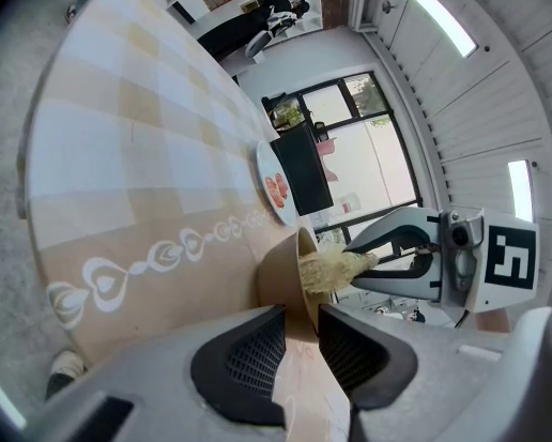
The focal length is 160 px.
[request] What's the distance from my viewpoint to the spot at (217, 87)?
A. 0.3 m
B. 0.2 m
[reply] B
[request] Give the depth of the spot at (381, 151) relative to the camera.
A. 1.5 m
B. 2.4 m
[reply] B
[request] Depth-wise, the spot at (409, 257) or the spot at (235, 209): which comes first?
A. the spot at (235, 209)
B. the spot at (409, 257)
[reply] A
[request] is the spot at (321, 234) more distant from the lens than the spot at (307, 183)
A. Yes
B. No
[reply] A
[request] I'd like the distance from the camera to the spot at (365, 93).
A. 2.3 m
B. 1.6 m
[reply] A
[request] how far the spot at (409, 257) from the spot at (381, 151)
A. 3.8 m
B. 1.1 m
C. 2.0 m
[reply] C
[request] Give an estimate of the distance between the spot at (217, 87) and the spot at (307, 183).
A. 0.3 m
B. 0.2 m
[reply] A
